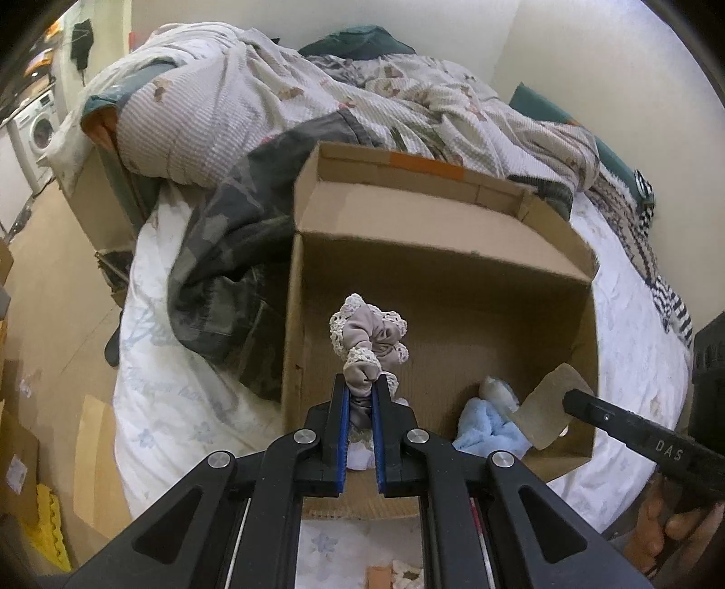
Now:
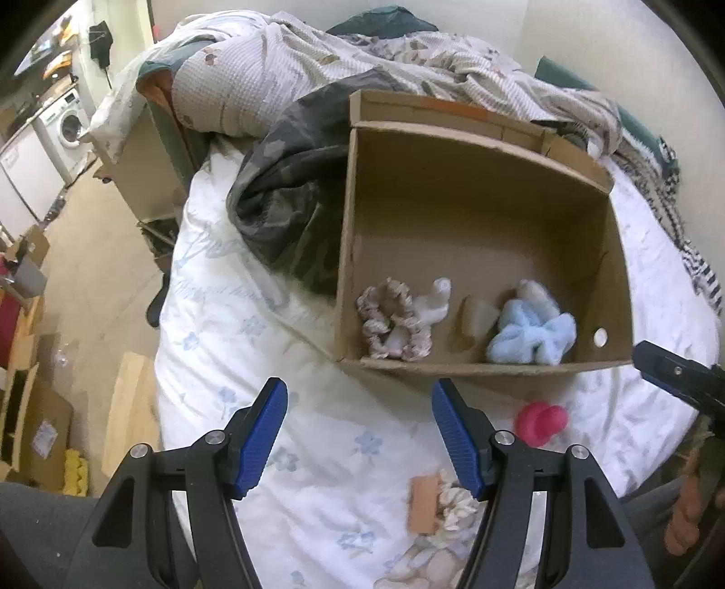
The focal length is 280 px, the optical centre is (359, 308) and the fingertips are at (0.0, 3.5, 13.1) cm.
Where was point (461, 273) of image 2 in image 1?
[419, 372]
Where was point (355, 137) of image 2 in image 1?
[299, 247]
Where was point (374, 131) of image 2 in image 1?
[323, 238]
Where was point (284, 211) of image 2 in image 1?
[226, 309]
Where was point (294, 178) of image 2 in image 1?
[237, 263]
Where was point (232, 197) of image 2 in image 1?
[171, 289]
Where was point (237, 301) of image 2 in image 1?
[185, 403]
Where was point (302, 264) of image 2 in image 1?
[247, 374]
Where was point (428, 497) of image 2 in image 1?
[382, 583]
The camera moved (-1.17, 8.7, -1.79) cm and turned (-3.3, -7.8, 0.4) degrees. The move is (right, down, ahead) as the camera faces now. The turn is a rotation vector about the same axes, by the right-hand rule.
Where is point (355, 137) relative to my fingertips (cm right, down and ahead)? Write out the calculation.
Same point in image 1: (299, 247)
Lens distortion: too large to triangulate
Depth by eye ~ 18.9 cm
Right of the camera ~ -0.3 cm
Down from the camera ~ -13.3 cm
Offset = (right, down, depth) - fingertips = (-0.3, -13.3, 18.9) - (0.0, 3.5, 13.1) = (-0.3, -16.8, 5.8) cm
Between the fingers? no
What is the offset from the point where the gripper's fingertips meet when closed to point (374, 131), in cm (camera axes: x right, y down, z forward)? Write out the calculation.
Same point in image 1: (323, 238)
Lens distortion: too large to triangulate
Depth by eye ~ 19.3 cm
Right of the camera ~ 1.2 cm
Down from the camera ~ -14.3 cm
Offset = (right, down, depth) - fingertips = (1.2, -14.3, 19.3) - (0.0, 3.5, 13.1) = (1.2, -17.8, 6.2) cm
Between the fingers? no
